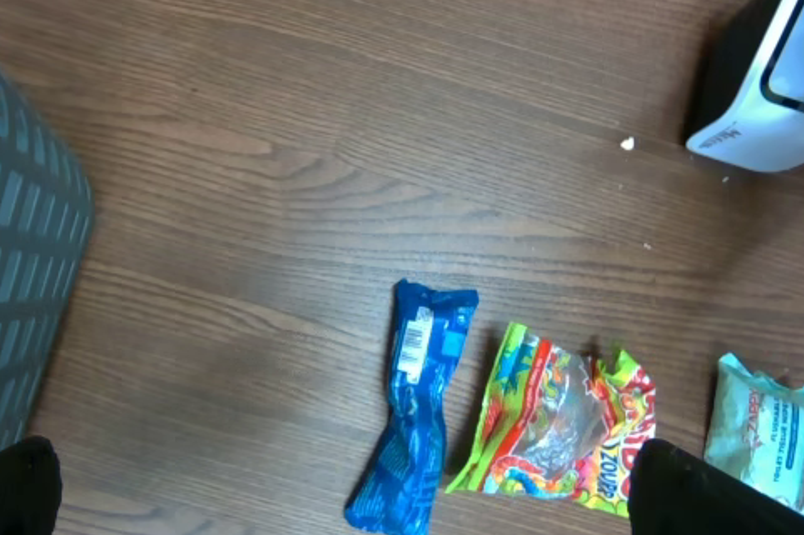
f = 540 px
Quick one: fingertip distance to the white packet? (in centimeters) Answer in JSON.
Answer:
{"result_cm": 44.1}
